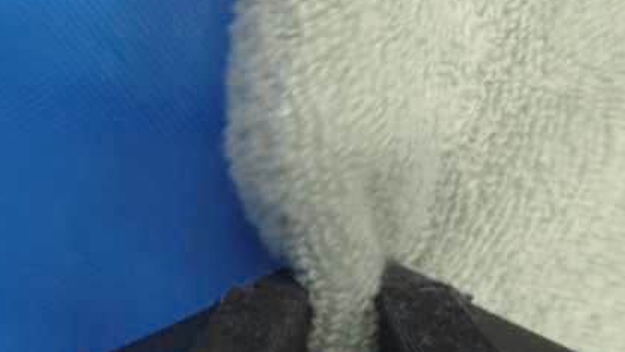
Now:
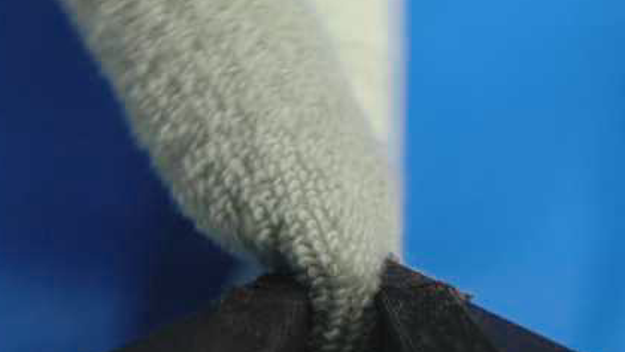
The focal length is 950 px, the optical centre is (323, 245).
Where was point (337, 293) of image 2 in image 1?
moved
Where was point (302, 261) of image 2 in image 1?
moved
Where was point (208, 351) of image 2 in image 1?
on the gripper
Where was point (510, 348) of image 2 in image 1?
on the gripper
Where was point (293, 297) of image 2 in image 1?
on the gripper
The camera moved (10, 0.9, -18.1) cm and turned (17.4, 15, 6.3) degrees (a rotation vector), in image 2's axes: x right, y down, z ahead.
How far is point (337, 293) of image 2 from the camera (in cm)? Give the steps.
In image 1: it moved, so can't triangulate
Estimated depth: about 13.5 cm
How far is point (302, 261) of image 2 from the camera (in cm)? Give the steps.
In image 1: it moved, so can't triangulate
Estimated depth: about 13.6 cm
